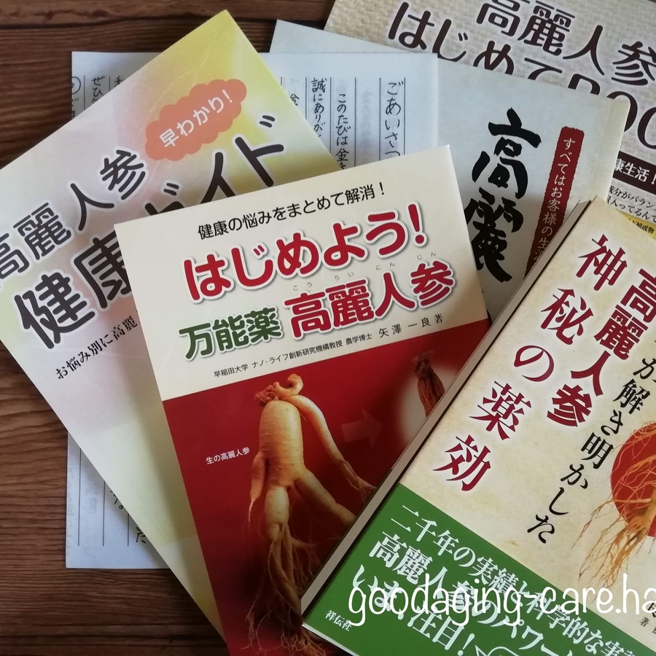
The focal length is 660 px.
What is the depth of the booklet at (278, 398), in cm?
25.7
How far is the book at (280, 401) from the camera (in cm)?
25.7
